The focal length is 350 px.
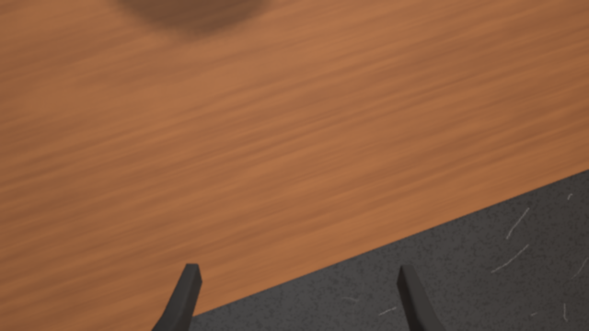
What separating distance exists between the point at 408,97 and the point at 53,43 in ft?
0.520

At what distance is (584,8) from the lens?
0.174 m

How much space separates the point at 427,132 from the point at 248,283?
0.125m

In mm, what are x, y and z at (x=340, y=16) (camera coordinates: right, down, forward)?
(21, -67, 156)

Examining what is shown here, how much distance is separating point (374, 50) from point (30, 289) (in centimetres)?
20.3

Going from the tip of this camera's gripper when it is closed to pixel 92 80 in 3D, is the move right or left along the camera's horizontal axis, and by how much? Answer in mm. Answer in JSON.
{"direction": "left", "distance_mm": 87}

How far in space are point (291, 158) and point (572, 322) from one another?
0.242 m

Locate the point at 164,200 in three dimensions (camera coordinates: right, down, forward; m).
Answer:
(-0.063, 0.017, 0.168)

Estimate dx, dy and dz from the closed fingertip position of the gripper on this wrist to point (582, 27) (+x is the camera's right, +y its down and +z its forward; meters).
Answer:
(0.145, -0.109, 0.056)

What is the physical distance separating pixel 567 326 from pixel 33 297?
33.6 centimetres

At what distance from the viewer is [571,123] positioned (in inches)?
7.60

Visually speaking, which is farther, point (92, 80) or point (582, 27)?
point (582, 27)

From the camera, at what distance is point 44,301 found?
0.567 ft

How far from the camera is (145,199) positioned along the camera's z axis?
166 millimetres

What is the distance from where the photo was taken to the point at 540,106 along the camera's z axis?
0.612 feet

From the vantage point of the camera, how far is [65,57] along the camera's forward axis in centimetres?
14.3

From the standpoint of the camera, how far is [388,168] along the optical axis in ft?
0.599

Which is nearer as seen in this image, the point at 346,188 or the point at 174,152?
the point at 174,152

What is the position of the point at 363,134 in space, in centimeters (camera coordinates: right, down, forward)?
(3.5, -1.6, 17.4)

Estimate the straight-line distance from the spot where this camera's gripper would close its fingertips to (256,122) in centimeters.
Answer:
7.5

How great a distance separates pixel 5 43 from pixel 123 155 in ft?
0.201

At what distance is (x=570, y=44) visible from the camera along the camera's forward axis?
0.586ft

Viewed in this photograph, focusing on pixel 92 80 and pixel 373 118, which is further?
pixel 373 118

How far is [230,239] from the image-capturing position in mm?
180
